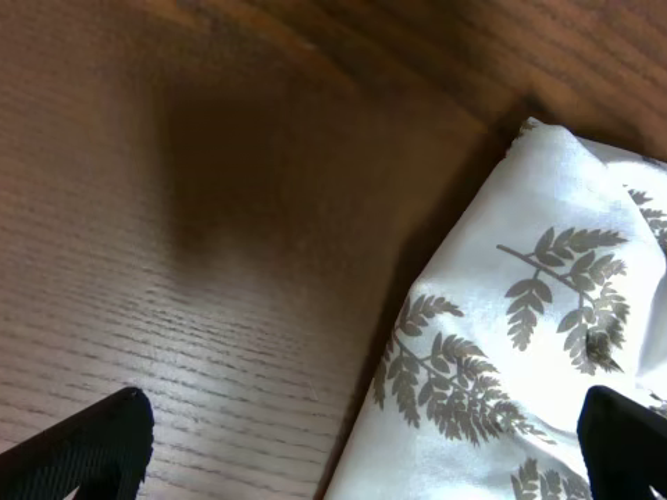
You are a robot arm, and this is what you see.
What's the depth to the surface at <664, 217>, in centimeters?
approx. 15.1 centimeters

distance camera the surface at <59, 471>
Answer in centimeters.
approx. 7.4 centimeters

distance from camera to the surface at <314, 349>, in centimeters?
approx. 18.7 centimeters

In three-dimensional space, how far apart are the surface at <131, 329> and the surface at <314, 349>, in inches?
approx. 2.8 inches

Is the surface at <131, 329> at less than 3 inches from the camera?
no

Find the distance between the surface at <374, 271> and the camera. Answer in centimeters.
approx. 18.7 centimeters

